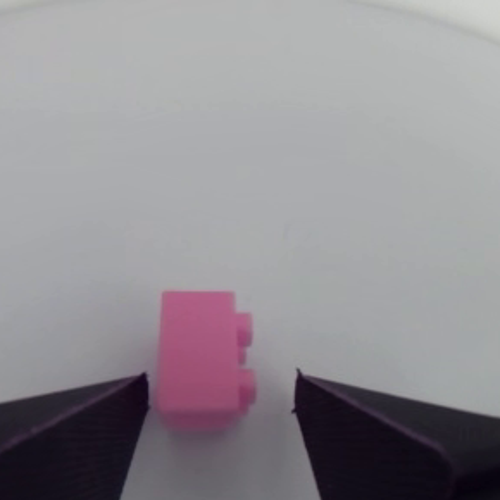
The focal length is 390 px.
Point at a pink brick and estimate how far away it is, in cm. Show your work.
Pixel: (206, 361)
Edges: (204, 292), (204, 430)
Apparent size = 430 − 292 = 138 px
True size ≈ 3.5 cm
Depth = focal length × true size / apparent size = 390 × 3.5 / 138 = 9.9 cm
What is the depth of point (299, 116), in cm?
19.1
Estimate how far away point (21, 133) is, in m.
0.180
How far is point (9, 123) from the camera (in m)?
0.186
